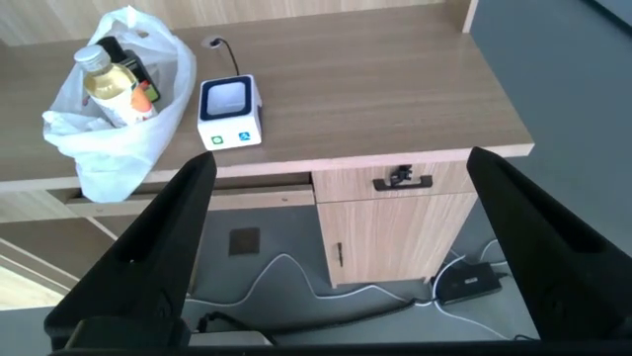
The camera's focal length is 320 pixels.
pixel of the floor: <296, 287>
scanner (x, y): <229, 112>
